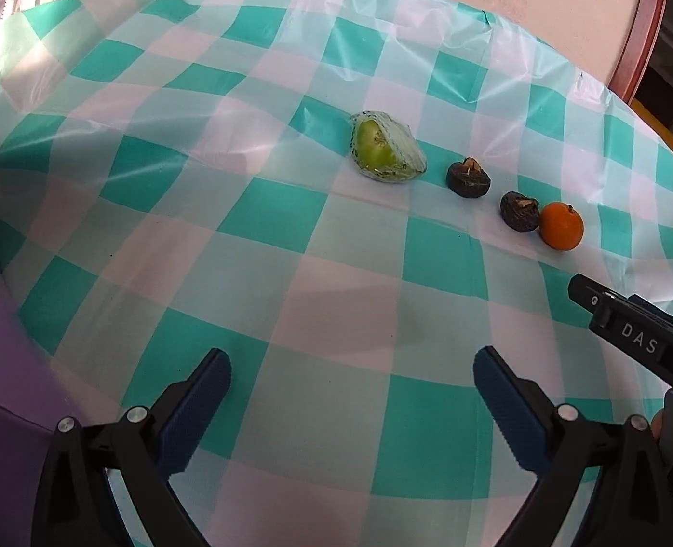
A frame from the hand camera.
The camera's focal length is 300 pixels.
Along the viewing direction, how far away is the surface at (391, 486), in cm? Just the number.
9.7
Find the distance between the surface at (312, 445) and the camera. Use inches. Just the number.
4.2
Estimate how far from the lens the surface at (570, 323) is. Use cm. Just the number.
16.2
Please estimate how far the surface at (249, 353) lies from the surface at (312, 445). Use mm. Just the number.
49
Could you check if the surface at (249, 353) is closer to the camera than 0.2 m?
Yes
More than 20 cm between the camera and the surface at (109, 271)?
No
